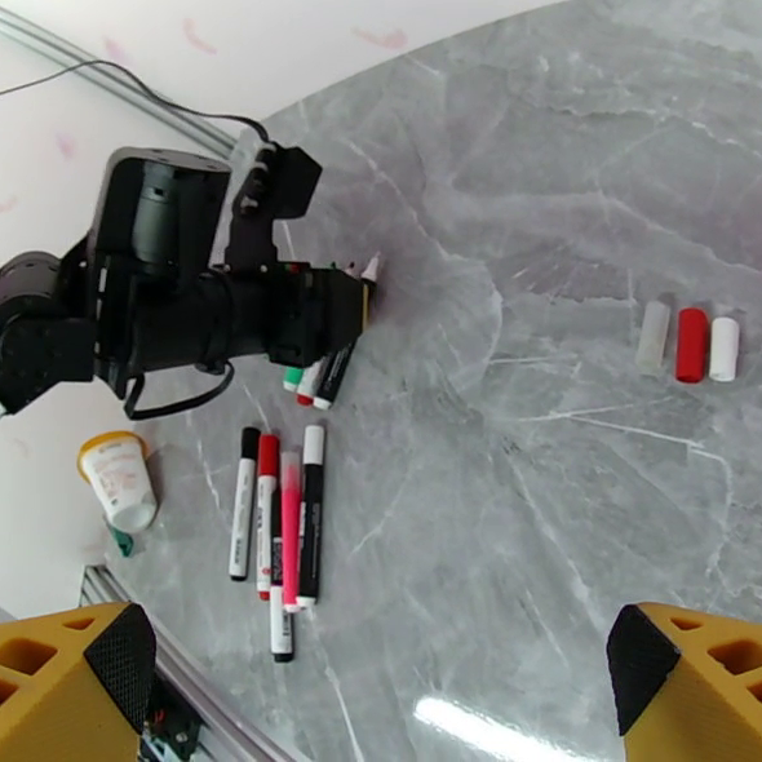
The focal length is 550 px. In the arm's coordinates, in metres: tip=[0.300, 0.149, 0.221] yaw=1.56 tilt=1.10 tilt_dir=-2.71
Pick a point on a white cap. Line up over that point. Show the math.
White cap: at (725, 327)
Where the gripper would land: (653, 606)
Error right in the image ≈ 0.070 m
Error up in the image ≈ 0.132 m
Image right, in the arm's axes = (cos(yaw), sin(yaw)) = (cos(1.56), sin(1.56)) = (0.011, 1.000)
Image up, in the arm's axes = (-sin(yaw), cos(yaw)) = (-1.000, 0.011)
Move = error right × image right + error up × image up = 0.070 × (0.011, 1.000) + 0.132 × (-1.000, 0.011) = (-0.131, 0.071) m
New position = tip + move = (0.300, 0.149) + (-0.131, 0.071) = (0.169, 0.220) m
Length of the move = √((-0.131)² + 0.071²) = 0.149 m
Lined up already (within 0.02 m)? 0.149 ≥ 0.02, so no
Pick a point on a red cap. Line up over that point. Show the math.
Red cap: at (269, 444)
Where the gripper would land: (653, 606)
Error right in the image ≈ -0.300 m
Error up in the image ≈ 0.160 m
Image right, in the arm's axes = (cos(yaw), sin(yaw)) = (cos(1.56), sin(1.56)) = (0.011, 1.000)
Image up, in the arm's axes = (-sin(yaw), cos(yaw)) = (-1.000, 0.011)
Move = error right × image right + error up × image up = -0.300 × (0.011, 1.000) + 0.160 × (-1.000, 0.011) = (-0.163, -0.298) m
New position = tip + move = (0.300, 0.149) + (-0.163, -0.298) = (0.137, -0.149) m
Length of the move = √((-0.163)² + (-0.298)²) = 0.340 m
Lined up already (within 0.02 m)? 0.340 ≥ 0.02, so no
